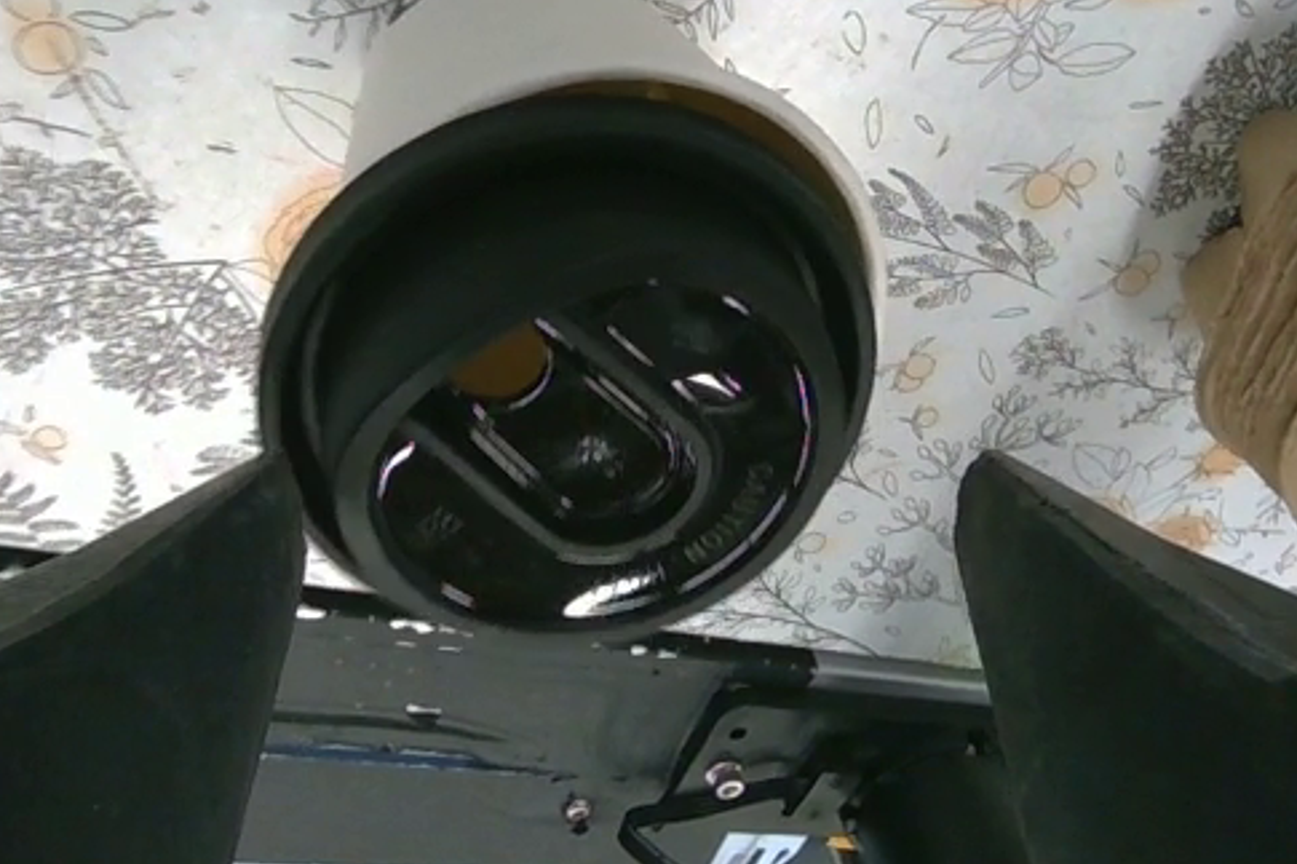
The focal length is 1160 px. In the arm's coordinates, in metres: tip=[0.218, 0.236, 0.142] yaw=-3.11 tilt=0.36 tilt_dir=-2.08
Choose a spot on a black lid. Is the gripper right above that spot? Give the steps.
Black lid: pixel (586, 231)
Going straight down, the gripper lands at: (616, 440)
Offset right in the picture ≈ -0.003 m
Offset up in the picture ≈ 0.032 m
Picture right, in the arm's axes = (cos(yaw), sin(yaw)) = (cos(-3.11), sin(-3.11)) = (-1.000, -0.032)
Picture up, in the arm's axes = (-sin(yaw), cos(yaw)) = (0.032, -1.000)
Move = offset right × picture right + offset up × picture up = -0.003 × (-1.000, -0.032) + 0.032 × (0.032, -1.000) = (0.004, -0.032) m
Target = tip + move = (0.218, 0.236) + (0.004, -0.032) = (0.222, 0.204) m
Distance to move = √(0.004² + (-0.032)²) = 0.032 m
Lined up (within 0.02 m)? 0.032 ≥ 0.02, so no
